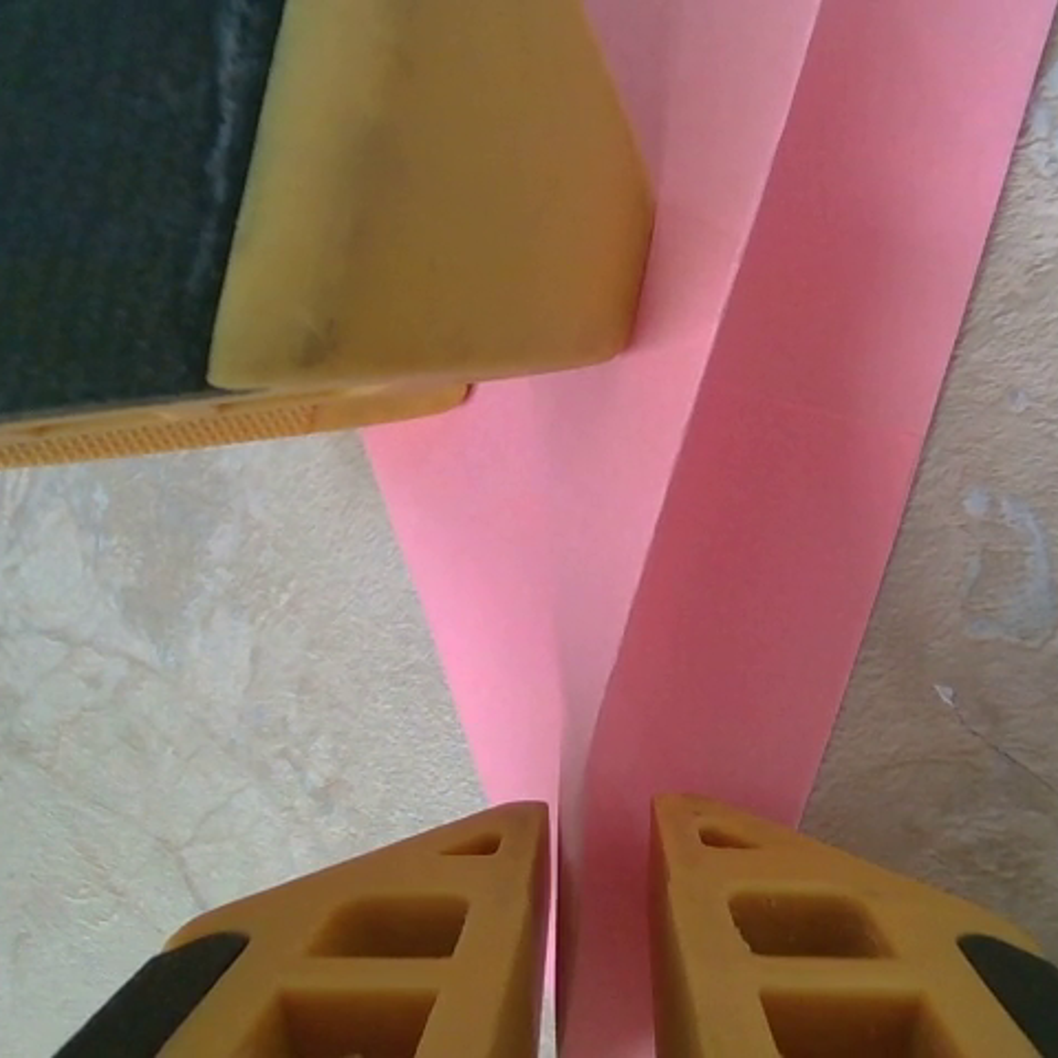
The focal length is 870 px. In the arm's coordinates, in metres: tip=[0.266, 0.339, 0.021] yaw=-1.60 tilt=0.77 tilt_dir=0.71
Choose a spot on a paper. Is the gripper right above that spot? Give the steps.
Paper: pixel (867, 397)
Spot straight below the gripper: (602, 836)
Gap right in the image ≈ 0.029 m
Gap up in the image ≈ 0.045 m
Image right, in the arm's axes = (cos(yaw), sin(yaw)) = (cos(-1.60), sin(-1.60)) = (-0.029, -1.000)
Image up, in the arm's axes = (-sin(yaw), cos(yaw)) = (1.000, -0.029)
Move = gap right * image right + gap up * image up = 0.029 * (-0.029, -1.000) + 0.045 * (1.000, -0.029) = (0.044, -0.030) m
Target = tip + move = (0.266, 0.339) + (0.044, -0.030) = (0.310, 0.309) m
Length of the move = sqrt(0.044^2 + (-0.030)^2) = 0.053 m
Lined up (within 0.02 m)? 0.053 >= 0.02, so no
